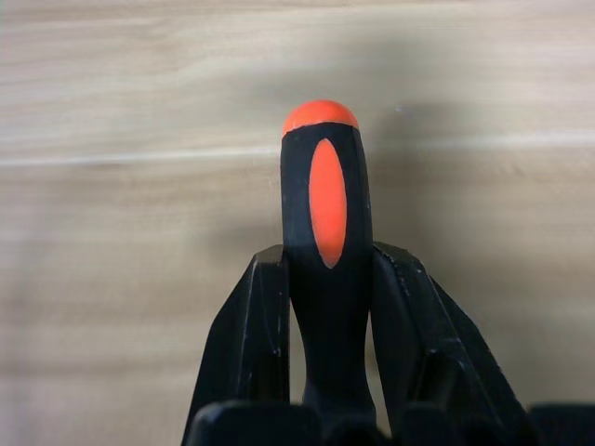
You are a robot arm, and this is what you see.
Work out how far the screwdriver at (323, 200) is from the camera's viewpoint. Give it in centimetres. Along the camera's viewing axis, the screwdriver at (323, 200) is 9.0 cm out.
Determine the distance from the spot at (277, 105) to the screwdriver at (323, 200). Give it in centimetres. A straight line from the spot at (277, 105) to the screwdriver at (323, 200) would be 7.6 cm long.
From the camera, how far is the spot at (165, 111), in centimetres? The depth of the spot at (165, 111) is 15.3 cm.
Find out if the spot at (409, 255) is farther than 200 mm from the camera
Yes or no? no
